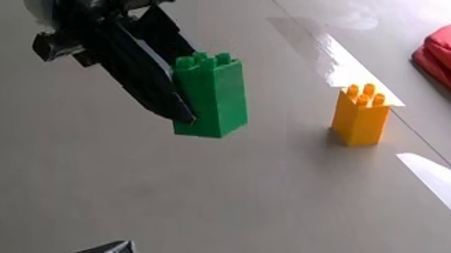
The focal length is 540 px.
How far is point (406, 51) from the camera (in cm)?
60.7
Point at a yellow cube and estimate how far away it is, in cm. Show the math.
Pixel: (360, 113)
Edge pixels: (354, 145), (367, 84)
Apparent size = √((367 − 354)² + (145 − 84)²) = 62 px
Real size ≈ 4.9 cm
Distance from the camera = focal length × real size ÷ apparent size = 540 × 4.9 ÷ 62 = 42.7 cm
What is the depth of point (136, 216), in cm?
34.6
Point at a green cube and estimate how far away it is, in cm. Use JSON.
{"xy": [211, 83], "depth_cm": 27.8}
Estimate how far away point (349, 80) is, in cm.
53.5
